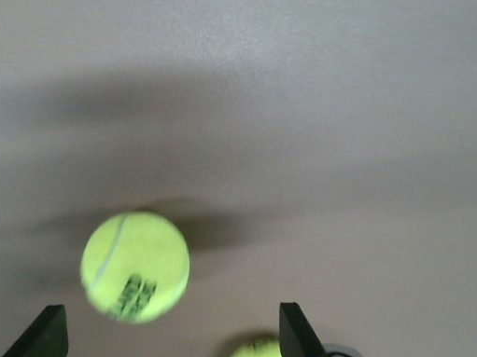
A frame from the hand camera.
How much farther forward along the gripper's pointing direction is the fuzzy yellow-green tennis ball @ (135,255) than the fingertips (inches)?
About 2.0 in
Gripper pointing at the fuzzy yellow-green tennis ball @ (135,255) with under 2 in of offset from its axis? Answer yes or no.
Yes
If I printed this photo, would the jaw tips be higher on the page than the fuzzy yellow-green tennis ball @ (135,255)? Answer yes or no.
No
